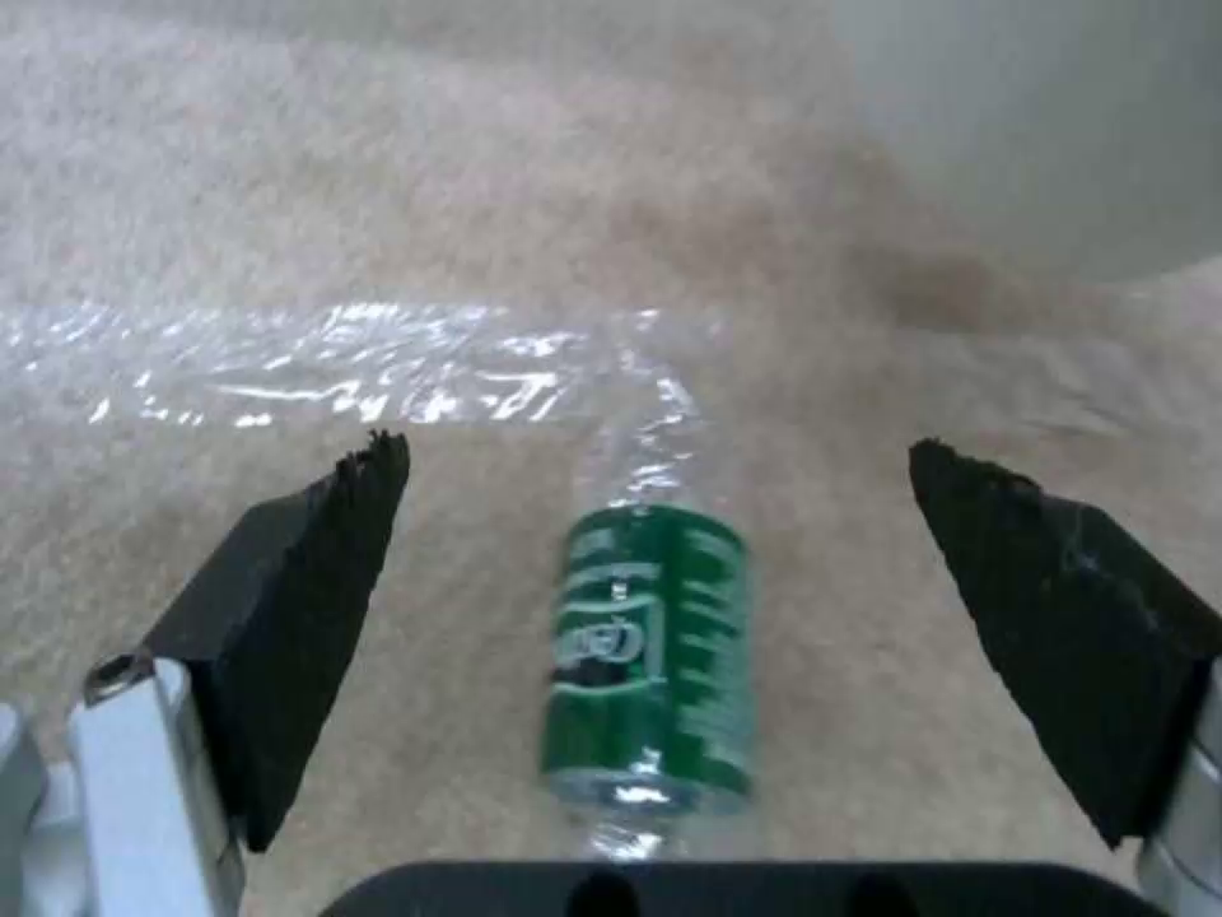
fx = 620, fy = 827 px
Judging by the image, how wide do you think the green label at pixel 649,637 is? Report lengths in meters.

~0.054m

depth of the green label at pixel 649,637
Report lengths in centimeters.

~16.1cm

